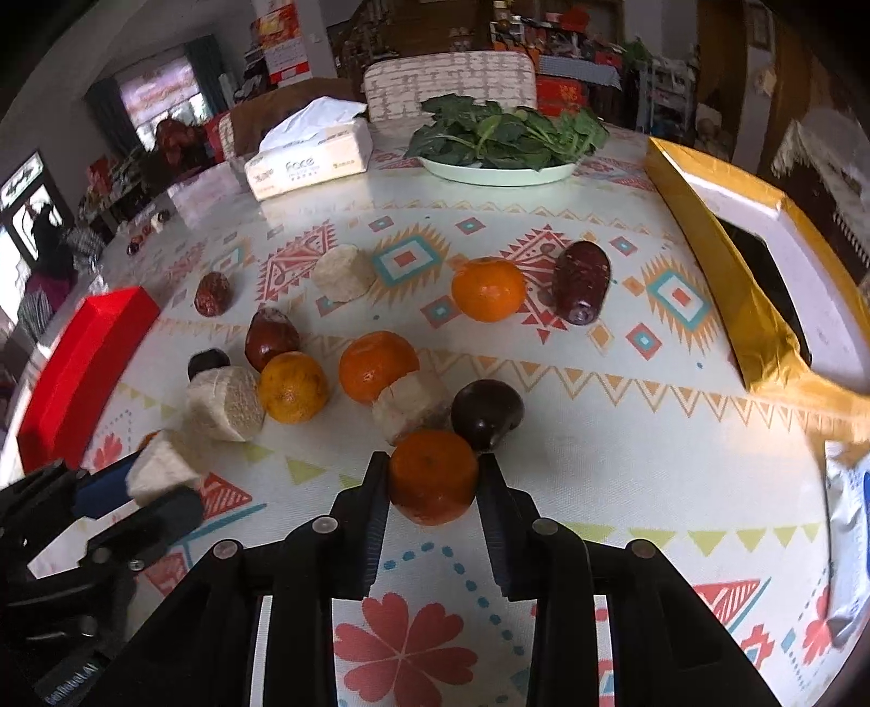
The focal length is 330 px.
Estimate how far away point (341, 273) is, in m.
0.18
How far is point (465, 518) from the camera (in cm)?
12.2
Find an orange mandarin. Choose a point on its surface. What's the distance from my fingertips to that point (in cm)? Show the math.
Where the fingertips would meet: pixel (432, 467), depth ≈ 12.9 cm
Orange mandarin: pixel (433, 476), depth ≈ 10.2 cm
Forward = object depth − fingertip depth = 10.2 − 12.9 = -2.7 cm
Right of the fingertips ≈ 0.0 cm
Down from the fingertips ≈ -0.5 cm
Distance = √(forward² + right² + down²) = √((-2.7)² + 0.0² + (-0.5)²) = 2.7 cm
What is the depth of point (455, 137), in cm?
25.3
